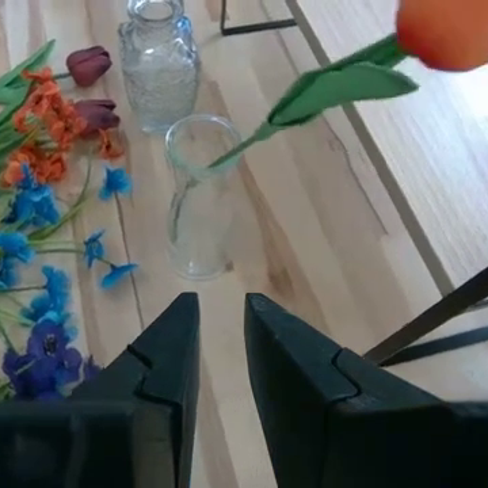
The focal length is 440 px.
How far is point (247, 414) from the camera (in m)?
0.323
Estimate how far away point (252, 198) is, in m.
0.411
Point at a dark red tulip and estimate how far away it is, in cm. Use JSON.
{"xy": [90, 63], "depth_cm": 45.5}
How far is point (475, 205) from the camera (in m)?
0.238
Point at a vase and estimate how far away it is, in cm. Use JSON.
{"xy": [201, 136], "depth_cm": 27.7}
